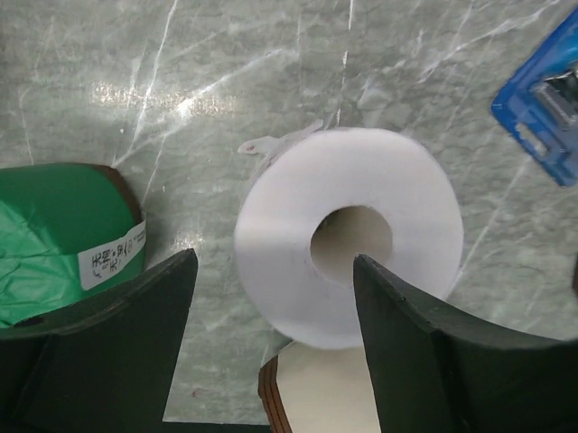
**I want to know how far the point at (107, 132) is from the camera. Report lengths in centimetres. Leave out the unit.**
25.3

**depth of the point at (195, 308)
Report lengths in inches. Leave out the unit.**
11.2

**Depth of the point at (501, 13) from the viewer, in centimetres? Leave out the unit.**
25.7

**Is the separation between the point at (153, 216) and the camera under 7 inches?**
no

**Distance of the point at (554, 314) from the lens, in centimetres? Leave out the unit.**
31.3

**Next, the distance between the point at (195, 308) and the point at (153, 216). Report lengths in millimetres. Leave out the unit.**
81

